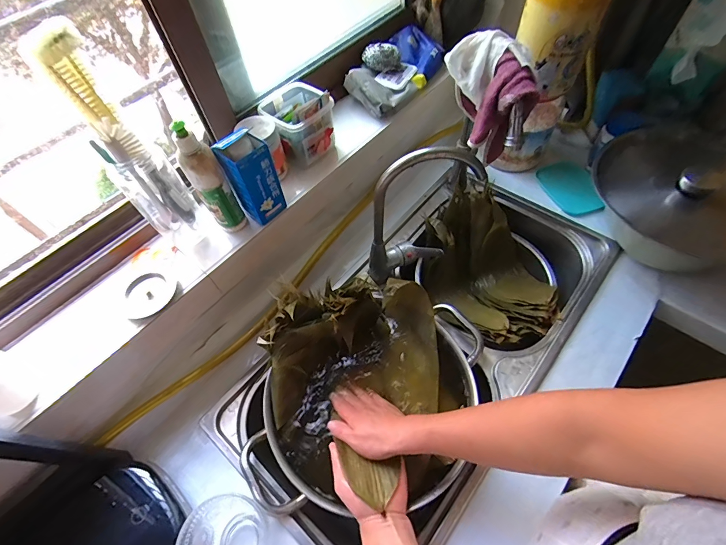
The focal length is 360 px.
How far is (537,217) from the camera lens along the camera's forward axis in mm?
778

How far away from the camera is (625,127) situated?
81.6cm

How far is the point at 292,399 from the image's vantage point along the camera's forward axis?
0.555m

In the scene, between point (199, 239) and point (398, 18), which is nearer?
point (199, 239)

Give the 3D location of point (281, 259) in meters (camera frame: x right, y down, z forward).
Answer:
(-0.154, -0.025, 0.689)

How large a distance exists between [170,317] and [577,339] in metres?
0.676

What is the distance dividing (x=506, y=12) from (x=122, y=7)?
28.10 inches

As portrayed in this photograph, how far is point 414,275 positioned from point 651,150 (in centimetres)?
52.7

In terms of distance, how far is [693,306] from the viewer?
0.629 m

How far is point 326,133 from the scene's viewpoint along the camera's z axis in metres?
0.625

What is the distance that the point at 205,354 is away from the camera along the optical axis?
24.22 inches

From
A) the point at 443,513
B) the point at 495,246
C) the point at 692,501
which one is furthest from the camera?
the point at 495,246

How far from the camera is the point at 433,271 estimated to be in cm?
79.6

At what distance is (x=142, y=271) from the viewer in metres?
0.534

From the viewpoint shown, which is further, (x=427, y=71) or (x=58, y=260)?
(x=427, y=71)

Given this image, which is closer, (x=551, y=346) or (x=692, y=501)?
(x=692, y=501)

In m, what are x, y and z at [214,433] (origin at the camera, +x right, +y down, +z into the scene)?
(-0.236, 0.255, 0.577)

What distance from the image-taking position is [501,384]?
0.595 meters

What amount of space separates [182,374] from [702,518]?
2.066ft

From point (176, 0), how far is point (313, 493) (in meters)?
0.649

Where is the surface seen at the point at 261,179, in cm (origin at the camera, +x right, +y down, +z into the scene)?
(-14.6, -13.5, 52.5)

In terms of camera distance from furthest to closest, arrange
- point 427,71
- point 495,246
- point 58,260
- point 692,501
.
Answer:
1. point 495,246
2. point 427,71
3. point 58,260
4. point 692,501

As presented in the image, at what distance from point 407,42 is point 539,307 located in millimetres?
604
